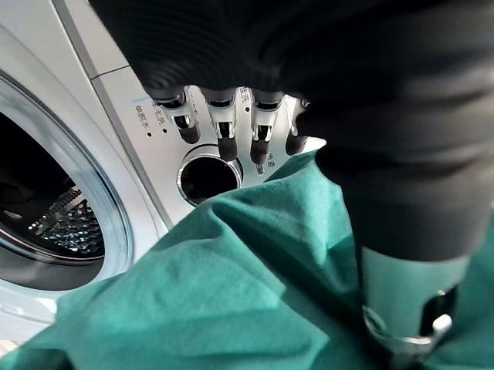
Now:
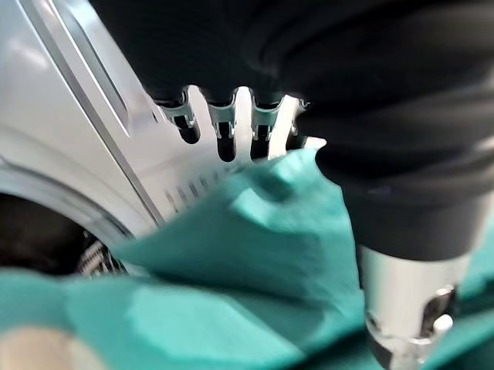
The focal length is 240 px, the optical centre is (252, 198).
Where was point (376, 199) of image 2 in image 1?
on the gripper
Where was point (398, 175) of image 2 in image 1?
on the gripper
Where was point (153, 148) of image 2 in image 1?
hidden
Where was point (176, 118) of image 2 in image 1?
on the gripper
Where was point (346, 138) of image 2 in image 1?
on the gripper
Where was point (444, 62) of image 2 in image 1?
on the gripper
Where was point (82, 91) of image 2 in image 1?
out of view
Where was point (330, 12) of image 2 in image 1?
on the gripper
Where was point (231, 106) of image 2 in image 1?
on the gripper
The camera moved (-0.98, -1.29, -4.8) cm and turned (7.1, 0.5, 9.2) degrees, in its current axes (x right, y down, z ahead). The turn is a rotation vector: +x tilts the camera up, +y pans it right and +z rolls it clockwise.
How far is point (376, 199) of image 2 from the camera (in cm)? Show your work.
Same point in image 1: it moves with the camera, so can't triangulate
Depth by eye ≈ 6.5 cm
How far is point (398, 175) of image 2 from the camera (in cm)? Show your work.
Same point in image 1: it moves with the camera, so can't triangulate
Depth by eye ≈ 5.7 cm
